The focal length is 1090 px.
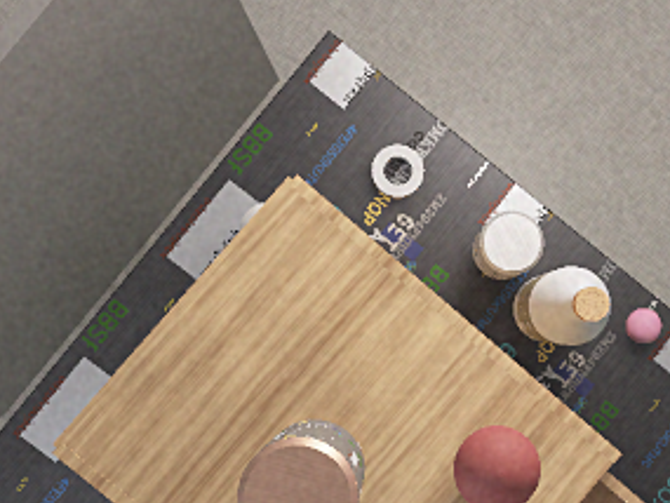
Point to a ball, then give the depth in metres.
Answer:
(497, 468), 0.664 metres

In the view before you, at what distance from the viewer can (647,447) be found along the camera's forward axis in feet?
3.94

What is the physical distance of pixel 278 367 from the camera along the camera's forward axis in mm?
733

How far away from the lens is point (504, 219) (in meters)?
1.11

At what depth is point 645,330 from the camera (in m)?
1.17

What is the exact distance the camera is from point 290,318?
2.411 ft

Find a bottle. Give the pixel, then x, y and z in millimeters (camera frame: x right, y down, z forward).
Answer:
(563, 306), at (209, 50, 985)

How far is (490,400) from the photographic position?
0.72m

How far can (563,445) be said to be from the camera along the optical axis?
718 mm

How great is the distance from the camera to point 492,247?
43.58 inches

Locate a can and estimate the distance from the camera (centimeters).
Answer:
(302,487), 60.6 centimeters
